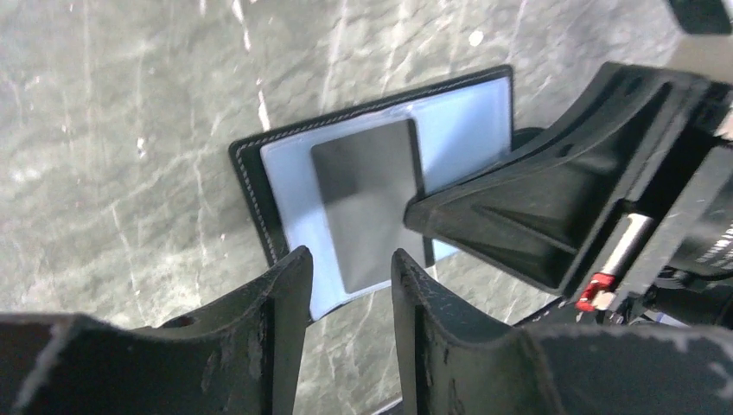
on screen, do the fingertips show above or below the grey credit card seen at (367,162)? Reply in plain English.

The fingertips appear below the grey credit card seen at (367,162) in the image.

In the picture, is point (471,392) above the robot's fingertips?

No.

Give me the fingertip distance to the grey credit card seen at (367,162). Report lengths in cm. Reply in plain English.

The gap from the gripper tips to the grey credit card seen at (367,162) is around 5.2 centimeters.

